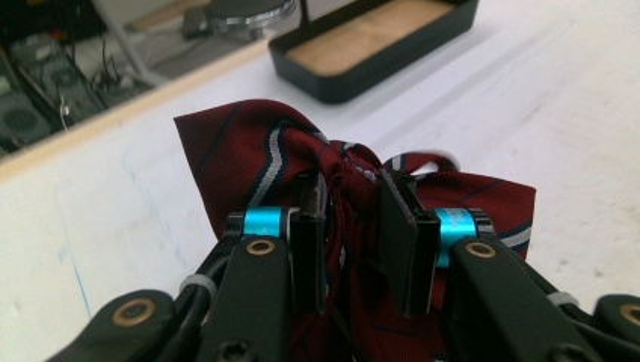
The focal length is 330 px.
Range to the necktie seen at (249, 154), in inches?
4.3

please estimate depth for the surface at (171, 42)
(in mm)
2018

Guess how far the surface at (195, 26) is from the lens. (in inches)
80.4

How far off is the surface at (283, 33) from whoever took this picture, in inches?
12.1

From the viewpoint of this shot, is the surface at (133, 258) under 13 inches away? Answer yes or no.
yes

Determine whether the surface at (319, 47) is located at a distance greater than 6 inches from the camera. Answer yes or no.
yes

